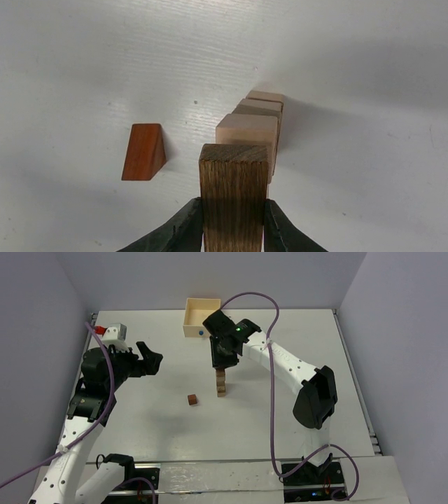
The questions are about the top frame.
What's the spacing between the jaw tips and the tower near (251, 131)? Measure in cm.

about 3.8 cm

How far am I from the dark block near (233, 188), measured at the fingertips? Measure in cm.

about 1.3 cm

